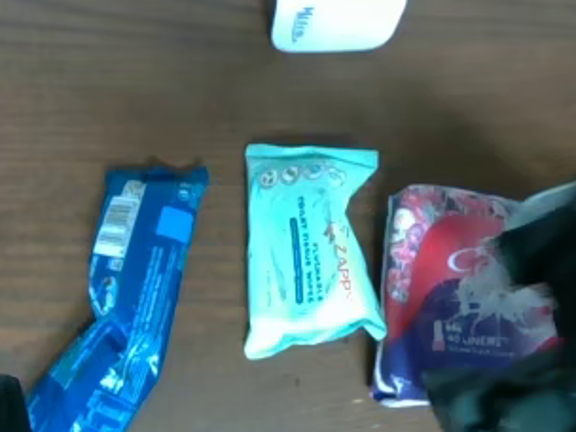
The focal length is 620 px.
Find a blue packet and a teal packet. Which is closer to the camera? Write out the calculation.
Blue packet: at (88, 398), depth ≈ 30.5 cm
Teal packet: at (315, 300), depth ≈ 34.2 cm
Depths: 30.5 < 34.2
Closer to the camera: blue packet
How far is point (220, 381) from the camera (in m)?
0.354
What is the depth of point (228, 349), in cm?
36.1
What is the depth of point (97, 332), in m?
0.316
